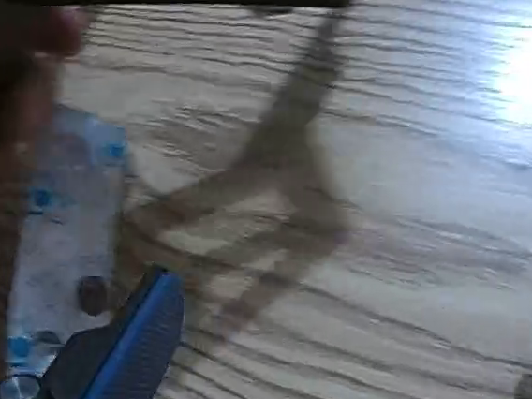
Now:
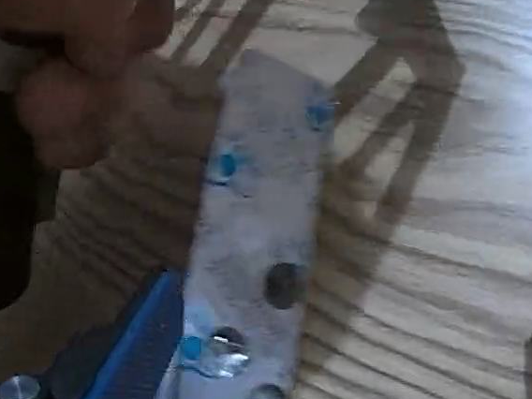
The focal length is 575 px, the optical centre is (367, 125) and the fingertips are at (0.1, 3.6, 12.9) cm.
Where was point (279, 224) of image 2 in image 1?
[85, 243]
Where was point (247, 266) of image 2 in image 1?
[62, 279]
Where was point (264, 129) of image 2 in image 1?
[70, 166]
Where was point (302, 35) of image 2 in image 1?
[122, 74]
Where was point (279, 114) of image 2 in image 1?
[81, 153]
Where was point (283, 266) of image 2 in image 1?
[92, 279]
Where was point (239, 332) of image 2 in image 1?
[64, 328]
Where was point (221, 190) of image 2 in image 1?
[37, 218]
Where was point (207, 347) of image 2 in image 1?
[33, 347]
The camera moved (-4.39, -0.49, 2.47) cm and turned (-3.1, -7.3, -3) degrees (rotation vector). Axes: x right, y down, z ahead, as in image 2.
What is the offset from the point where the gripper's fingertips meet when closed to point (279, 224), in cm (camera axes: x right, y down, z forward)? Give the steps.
Match in image 1: (85, 243)
Lens distortion: too large to triangulate
Estimated depth ≈ 14.4 cm
Right of the camera = (x − centre x) × depth ÷ focal length = (279 − 367) × 14.4 ÷ 575 = -2.2 cm
Down from the camera = (y − centre y) × depth ÷ focal length = (224 − 125) × 14.4 ÷ 575 = 2.5 cm
Offset = (right, down, depth) − fingertips = (-2.2, 2.5, 14.4) − (0.1, 3.6, 12.9) = (-2.3, -1.1, 1.5) cm
If I closed now, would that point be between the fingertips? no
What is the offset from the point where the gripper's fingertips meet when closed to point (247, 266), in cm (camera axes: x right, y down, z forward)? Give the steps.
Match in image 1: (62, 279)
Lens distortion: too large to triangulate
Estimated depth ≈ 13.7 cm
Right of the camera ≈ -3.0 cm
Down from the camera ≈ 3.5 cm
Offset = (right, down, depth) − fingertips = (-3.0, 3.5, 13.7) − (0.1, 3.6, 12.9) = (-3.1, -0.1, 0.8) cm
If I closed now, would that point be between the fingertips? maybe
